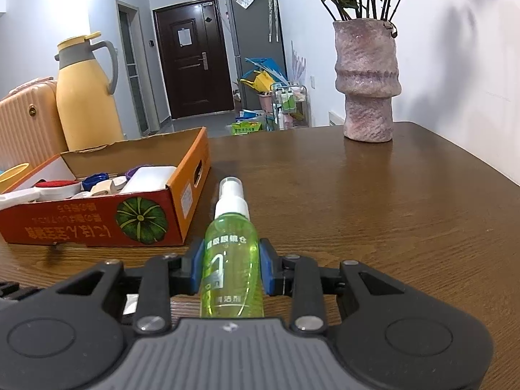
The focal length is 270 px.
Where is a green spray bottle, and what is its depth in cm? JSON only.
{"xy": [231, 292], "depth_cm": 10.5}
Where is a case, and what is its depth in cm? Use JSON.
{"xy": [20, 129], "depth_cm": 50.3}
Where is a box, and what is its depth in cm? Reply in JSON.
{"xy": [89, 220], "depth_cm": 27.0}
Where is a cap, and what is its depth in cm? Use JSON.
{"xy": [231, 198], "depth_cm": 16.4}
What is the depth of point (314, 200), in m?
0.33
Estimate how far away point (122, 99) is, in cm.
313.6
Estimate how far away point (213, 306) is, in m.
0.10
